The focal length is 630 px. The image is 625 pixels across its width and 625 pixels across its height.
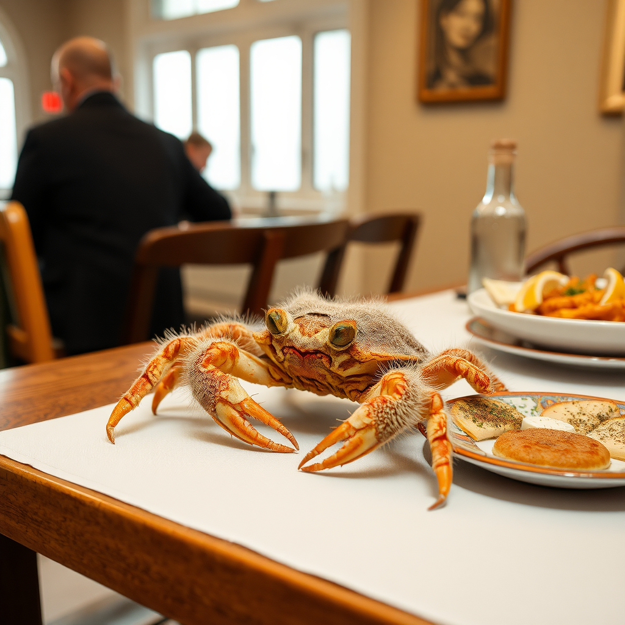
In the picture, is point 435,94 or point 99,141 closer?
point 99,141

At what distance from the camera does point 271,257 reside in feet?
4.12

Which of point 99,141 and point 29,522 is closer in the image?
point 29,522

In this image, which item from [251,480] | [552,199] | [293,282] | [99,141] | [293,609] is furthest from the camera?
[293,282]

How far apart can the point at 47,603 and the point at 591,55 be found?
9.64ft

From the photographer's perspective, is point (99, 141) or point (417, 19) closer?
point (99, 141)

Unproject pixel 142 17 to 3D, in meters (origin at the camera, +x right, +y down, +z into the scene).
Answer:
(-1.33, -2.32, 4.96)

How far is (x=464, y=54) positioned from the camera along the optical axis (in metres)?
3.15

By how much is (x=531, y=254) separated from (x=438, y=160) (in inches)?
73.5

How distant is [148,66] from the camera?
5227mm

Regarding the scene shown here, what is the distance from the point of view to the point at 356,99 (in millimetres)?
3664

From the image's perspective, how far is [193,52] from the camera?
4934mm

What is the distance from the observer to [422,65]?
10.9 feet

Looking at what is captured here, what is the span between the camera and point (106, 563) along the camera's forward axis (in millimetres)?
391

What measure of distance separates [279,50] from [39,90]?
8.82 feet

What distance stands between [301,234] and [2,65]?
18.5ft

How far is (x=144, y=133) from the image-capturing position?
217 cm

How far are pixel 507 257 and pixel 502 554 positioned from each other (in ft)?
2.79

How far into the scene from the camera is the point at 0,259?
1.21 metres

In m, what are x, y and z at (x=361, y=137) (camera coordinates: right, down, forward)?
(0.29, -1.03, 3.71)

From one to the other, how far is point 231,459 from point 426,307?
0.72m

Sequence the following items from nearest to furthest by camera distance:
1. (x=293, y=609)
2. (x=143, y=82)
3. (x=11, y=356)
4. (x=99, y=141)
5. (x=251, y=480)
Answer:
(x=293, y=609)
(x=251, y=480)
(x=11, y=356)
(x=99, y=141)
(x=143, y=82)

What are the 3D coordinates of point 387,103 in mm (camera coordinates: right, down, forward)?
(426, -1182, 3568)
